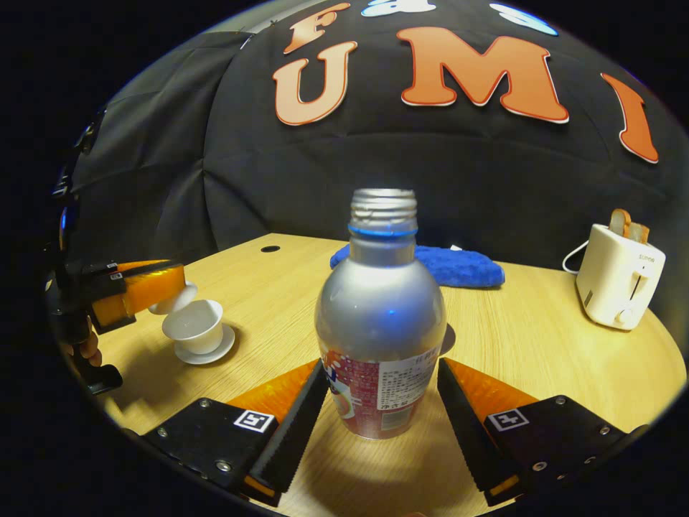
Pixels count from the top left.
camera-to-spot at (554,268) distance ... 338mm
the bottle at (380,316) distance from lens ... 75mm
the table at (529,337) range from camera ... 194mm
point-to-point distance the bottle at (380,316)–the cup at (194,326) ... 264mm
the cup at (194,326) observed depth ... 230mm
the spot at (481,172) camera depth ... 341mm
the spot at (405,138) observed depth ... 386mm
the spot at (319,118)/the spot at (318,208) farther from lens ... the spot at (318,208)
